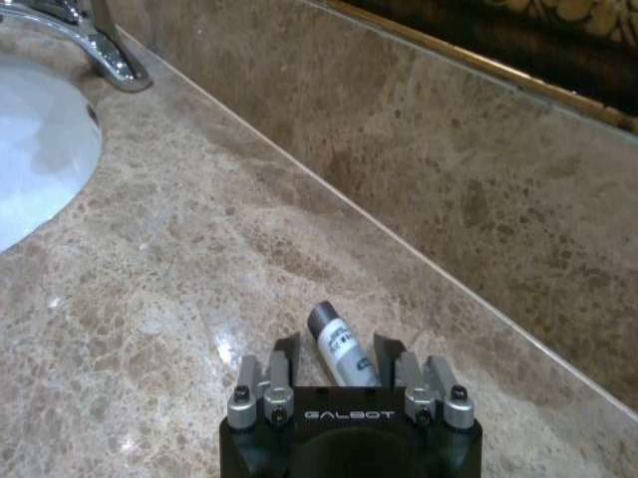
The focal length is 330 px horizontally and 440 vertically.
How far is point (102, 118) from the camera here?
0.394 m

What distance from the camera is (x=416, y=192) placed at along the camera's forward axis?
27.5 centimetres

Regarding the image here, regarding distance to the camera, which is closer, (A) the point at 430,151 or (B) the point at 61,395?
(B) the point at 61,395

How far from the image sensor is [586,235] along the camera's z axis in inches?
7.91

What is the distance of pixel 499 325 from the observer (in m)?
0.254

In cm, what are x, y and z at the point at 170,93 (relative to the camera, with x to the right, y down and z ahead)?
(-20.8, -16.0, 44.6)

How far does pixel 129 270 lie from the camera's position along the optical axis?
0.843 ft

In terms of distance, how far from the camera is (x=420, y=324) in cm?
24.8

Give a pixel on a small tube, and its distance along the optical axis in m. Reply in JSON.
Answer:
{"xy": [341, 351], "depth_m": 0.200}

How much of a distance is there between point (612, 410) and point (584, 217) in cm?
10.3

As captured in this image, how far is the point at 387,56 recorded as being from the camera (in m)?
0.254

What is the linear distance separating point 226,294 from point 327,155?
150mm

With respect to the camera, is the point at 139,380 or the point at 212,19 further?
the point at 212,19

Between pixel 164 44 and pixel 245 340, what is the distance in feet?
1.379

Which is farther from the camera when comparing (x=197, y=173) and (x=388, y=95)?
(x=197, y=173)

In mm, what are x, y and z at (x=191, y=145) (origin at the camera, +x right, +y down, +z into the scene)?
(-149, -87, 371)

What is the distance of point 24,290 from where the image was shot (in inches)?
9.38

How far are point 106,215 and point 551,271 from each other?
36.3 centimetres
